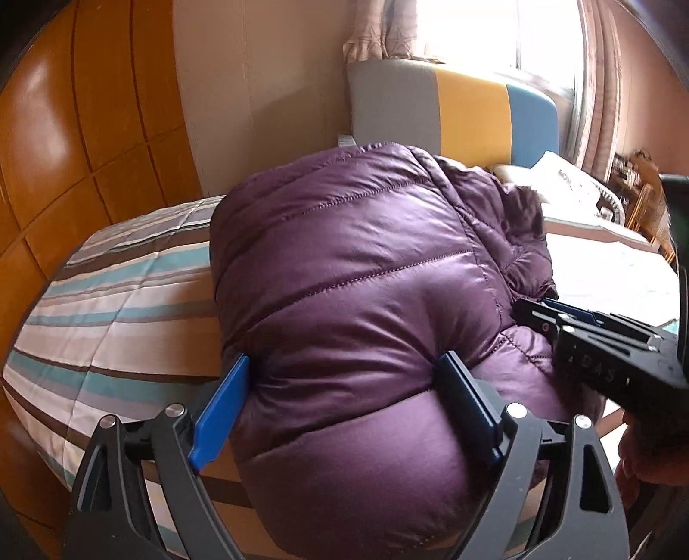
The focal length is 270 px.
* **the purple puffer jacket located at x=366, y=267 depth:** 13.0 centimeters
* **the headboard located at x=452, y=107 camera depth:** 84.6 centimeters
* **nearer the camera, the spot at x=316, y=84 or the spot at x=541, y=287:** the spot at x=541, y=287
